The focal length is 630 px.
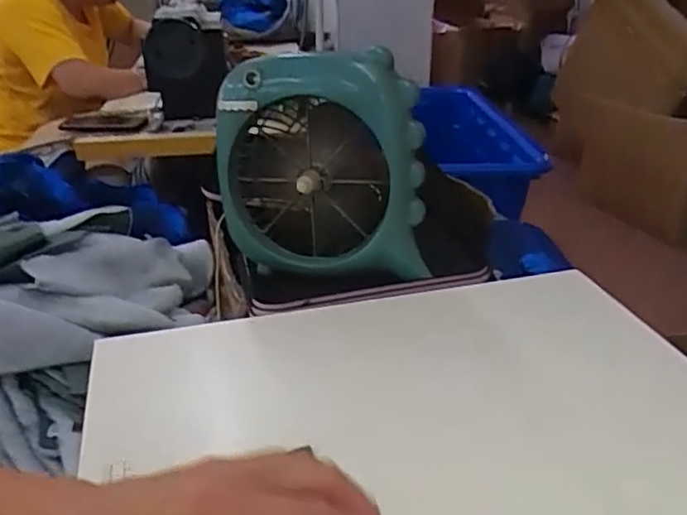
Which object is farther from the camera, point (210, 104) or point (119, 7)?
point (119, 7)

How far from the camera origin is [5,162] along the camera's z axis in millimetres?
1085

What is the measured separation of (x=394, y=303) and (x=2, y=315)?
416 mm

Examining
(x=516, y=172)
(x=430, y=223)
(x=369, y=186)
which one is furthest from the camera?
(x=516, y=172)

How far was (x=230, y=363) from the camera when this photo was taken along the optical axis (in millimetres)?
644

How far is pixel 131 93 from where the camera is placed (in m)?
1.477

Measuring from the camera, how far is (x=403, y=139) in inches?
26.35

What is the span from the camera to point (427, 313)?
2.232ft

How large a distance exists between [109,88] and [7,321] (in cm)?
98.1

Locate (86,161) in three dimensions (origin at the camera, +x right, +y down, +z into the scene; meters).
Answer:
(-0.533, -0.198, 1.304)

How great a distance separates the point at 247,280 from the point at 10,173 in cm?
55.2

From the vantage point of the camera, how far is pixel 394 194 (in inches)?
27.27

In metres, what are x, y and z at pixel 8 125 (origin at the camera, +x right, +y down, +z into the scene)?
(-0.862, -0.340, 1.621)

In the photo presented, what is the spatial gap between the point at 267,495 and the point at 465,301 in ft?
1.406

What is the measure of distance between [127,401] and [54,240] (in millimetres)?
314

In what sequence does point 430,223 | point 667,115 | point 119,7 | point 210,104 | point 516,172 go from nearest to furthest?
point 430,223 → point 210,104 → point 516,172 → point 119,7 → point 667,115

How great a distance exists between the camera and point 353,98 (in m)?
0.686

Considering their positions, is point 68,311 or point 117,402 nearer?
point 117,402

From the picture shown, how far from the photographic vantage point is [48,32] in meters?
1.495

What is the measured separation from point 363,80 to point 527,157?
1.071 meters

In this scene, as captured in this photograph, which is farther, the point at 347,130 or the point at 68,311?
the point at 68,311

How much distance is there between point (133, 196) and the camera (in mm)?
1168

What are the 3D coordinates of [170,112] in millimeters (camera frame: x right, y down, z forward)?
(-364, -307, 1329)
